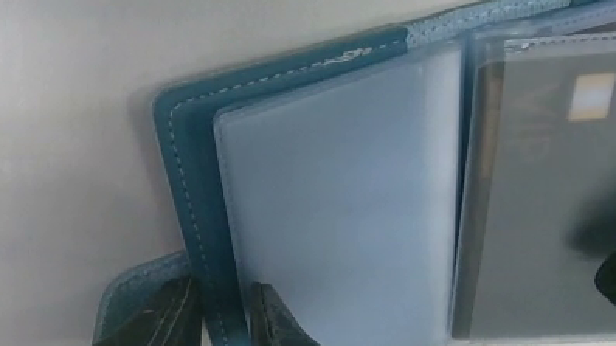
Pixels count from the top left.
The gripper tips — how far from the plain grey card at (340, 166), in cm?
4 centimetres

